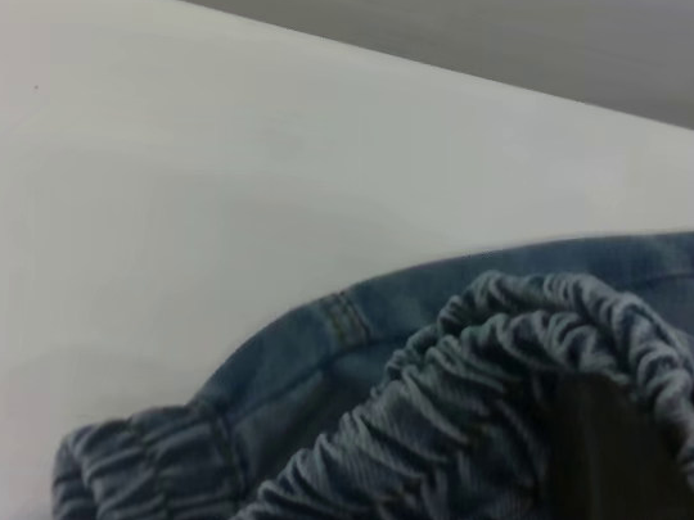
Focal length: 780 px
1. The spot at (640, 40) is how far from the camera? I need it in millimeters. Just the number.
404
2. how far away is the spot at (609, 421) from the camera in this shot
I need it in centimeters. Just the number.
11.0
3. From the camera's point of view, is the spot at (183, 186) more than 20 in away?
no
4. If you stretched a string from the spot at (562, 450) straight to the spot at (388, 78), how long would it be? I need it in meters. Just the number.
0.243
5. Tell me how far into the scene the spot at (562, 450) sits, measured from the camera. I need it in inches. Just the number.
4.7
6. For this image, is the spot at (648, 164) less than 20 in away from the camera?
yes
